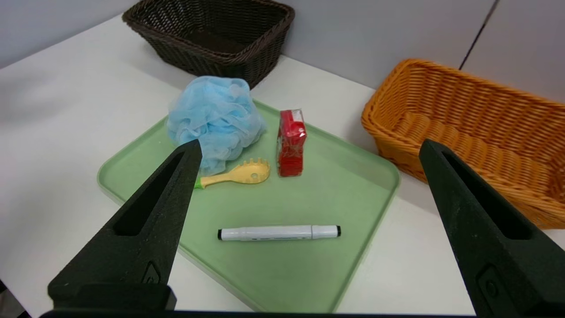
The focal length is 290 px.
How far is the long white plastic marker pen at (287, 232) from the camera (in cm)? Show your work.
True size ≈ 15.1 cm
Edges: (217, 234), (340, 231)
Size in the image = sqrt((340 - 217)^2 + (234 - 231)^2) = 123 px
Distance from the camera = focal length * true size / size in the image = 290 * 15.1 / 123 = 35.6 cm
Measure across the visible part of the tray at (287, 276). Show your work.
True size ≈ 21.9 cm
Edges: (217, 183), (362, 255)
Size in the image = sqrt((362 - 217)^2 + (255 - 183)^2) = 162 px
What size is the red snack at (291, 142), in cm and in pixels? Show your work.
True size ≈ 9.7 cm
Edges: (288, 176), (295, 109)
Size in the image = sqrt((295 - 288)^2 + (176 - 109)^2) = 67 px
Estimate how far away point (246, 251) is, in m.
0.353
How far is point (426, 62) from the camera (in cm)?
45.2
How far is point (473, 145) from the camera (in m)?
0.447
